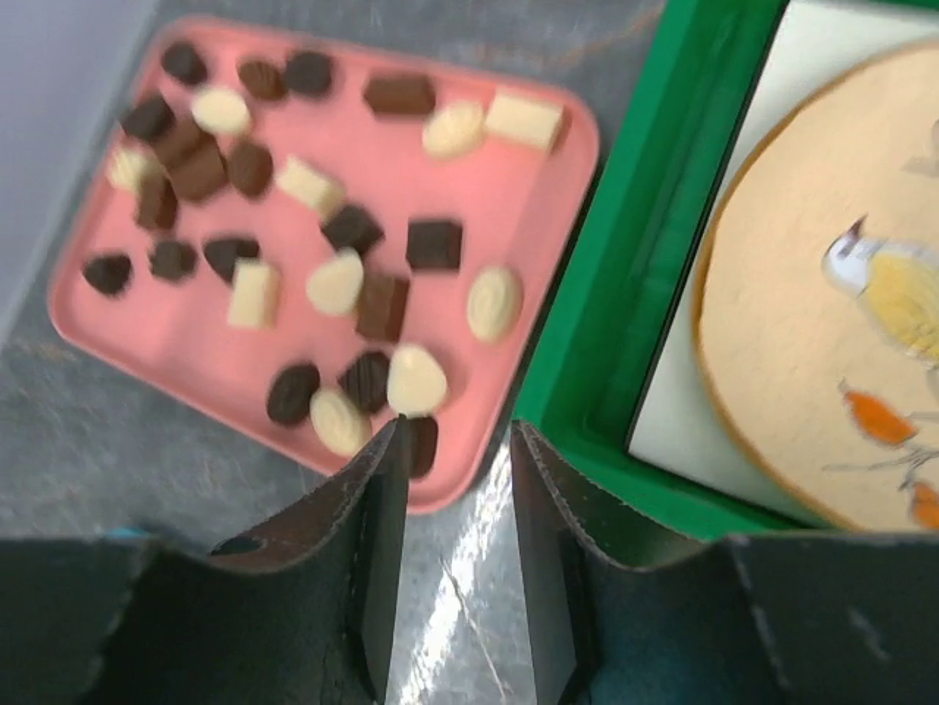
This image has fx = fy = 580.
my fingertips and the pink tray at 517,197, less than 300 mm apart?
A. Yes B. No
A
Should the TCP slide left or right to align with the chocolate at 435,241?
A. left B. right
A
